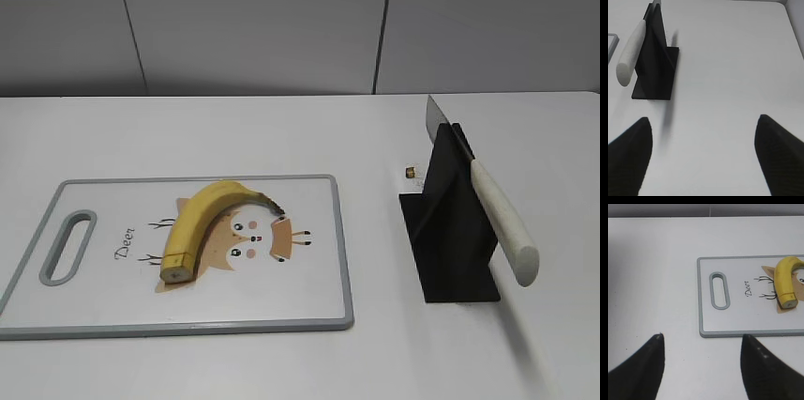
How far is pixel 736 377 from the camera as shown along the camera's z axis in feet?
1.13

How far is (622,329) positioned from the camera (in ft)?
1.29

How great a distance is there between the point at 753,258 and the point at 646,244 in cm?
30.2

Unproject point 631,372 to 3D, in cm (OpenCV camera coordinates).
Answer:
(-2.9, 2.7, 7.8)

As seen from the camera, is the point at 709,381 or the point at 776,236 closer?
the point at 709,381

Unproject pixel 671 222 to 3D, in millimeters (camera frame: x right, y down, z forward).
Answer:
(-112, -254, 635)

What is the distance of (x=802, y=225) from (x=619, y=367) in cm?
70.6

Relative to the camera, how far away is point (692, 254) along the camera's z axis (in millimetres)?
541

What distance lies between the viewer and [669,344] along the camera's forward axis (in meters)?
0.38

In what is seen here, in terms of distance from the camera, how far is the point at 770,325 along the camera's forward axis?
40.2cm

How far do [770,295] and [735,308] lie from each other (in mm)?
87

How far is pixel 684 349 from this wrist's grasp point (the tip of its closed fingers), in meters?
0.26

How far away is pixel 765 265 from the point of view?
511 millimetres

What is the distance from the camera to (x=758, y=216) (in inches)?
27.87

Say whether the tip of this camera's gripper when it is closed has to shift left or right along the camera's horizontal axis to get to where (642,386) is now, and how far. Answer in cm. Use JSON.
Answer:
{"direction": "left", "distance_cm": 2.3}

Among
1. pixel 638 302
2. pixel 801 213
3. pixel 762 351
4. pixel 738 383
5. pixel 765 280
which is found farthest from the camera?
pixel 801 213

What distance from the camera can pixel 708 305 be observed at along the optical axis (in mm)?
429

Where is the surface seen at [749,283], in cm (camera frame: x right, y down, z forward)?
(10.2, -4.5, 47.1)

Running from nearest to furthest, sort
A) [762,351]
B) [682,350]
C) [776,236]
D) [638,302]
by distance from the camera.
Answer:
1. [762,351]
2. [682,350]
3. [638,302]
4. [776,236]

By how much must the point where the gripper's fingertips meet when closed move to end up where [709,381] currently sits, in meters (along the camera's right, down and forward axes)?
(0.008, 0.103, 0.217)

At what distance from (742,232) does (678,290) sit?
29.6 centimetres

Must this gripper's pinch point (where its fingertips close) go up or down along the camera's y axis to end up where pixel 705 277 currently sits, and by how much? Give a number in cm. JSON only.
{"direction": "up", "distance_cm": 8.7}

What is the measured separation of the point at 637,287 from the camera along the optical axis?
46.1 centimetres

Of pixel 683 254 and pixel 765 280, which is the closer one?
pixel 765 280

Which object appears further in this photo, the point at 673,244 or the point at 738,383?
the point at 673,244

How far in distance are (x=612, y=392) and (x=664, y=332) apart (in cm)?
33.4

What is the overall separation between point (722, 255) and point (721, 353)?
0.912 feet
